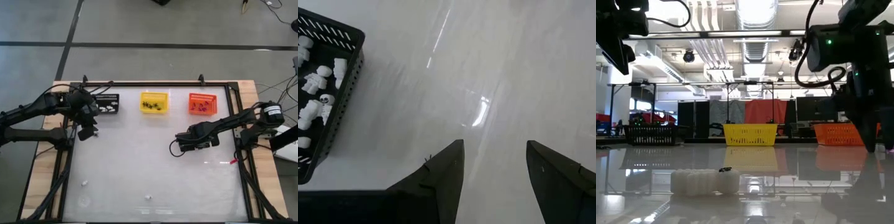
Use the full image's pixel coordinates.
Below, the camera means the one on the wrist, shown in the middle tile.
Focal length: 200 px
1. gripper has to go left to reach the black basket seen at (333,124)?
yep
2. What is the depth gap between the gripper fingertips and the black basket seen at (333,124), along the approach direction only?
9.6 centimetres.
